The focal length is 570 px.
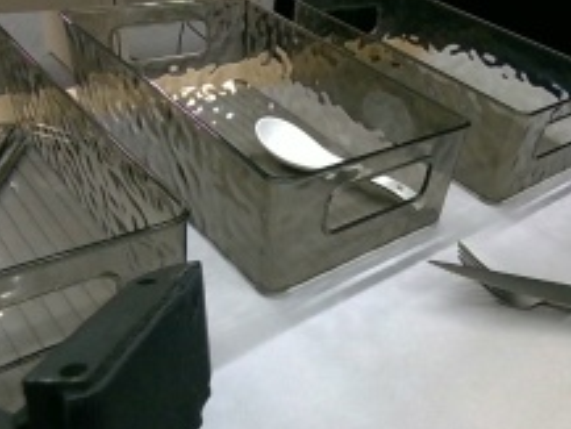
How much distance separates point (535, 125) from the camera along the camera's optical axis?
1.254 ft

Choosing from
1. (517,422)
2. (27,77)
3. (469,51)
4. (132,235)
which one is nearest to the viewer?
(132,235)

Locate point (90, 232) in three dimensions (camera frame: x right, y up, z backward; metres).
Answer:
(-0.111, -0.012, -0.353)

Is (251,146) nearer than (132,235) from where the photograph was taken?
No

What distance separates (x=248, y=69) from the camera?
21.19 inches

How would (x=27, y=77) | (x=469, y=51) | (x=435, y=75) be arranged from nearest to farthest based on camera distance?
(x=27, y=77)
(x=435, y=75)
(x=469, y=51)

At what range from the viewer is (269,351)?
288 mm

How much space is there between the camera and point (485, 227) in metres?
0.393

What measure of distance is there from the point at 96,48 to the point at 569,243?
35.1 cm

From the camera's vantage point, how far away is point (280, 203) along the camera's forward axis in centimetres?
28.5

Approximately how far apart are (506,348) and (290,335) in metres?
0.120

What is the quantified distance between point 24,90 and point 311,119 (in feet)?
0.680

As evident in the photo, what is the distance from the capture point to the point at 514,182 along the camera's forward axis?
1.359ft

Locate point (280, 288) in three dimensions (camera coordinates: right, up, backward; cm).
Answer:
(-0.2, -4.1, -32.1)

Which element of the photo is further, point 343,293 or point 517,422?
point 343,293

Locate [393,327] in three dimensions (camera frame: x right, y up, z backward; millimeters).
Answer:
(60, -62, -307)

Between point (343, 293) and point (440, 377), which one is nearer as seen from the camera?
point (440, 377)

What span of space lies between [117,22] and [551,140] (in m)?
0.345

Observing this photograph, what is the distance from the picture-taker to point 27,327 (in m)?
0.290

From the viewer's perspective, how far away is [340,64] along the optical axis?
1.434 feet

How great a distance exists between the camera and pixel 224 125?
0.481m

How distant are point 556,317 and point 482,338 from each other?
0.183 ft

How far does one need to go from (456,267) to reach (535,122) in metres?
0.125
